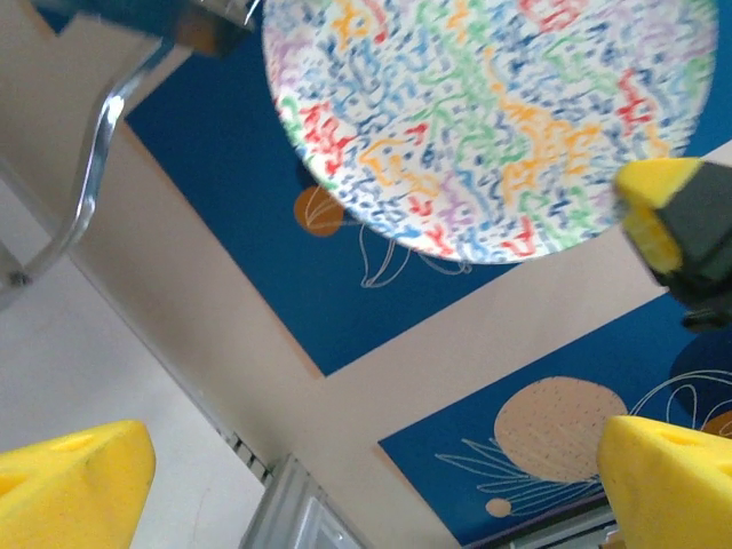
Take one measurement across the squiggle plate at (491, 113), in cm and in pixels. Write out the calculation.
Actual size: about 22.9 cm
Opposite edges: (286, 132), (693, 132)
Apparent size = 693 - 286 = 407 px
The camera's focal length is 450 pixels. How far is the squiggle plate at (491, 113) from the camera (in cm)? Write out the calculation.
Distance from the camera = focal length * actual size / apparent size = 450 * 22.9 / 407 = 25.3 cm
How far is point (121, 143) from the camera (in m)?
0.550
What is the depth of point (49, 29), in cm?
51.6
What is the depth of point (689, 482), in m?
0.068
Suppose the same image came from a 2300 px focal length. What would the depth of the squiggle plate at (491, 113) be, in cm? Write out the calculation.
Distance from the camera = focal length * actual size / apparent size = 2300 * 22.9 / 407 = 129.4 cm
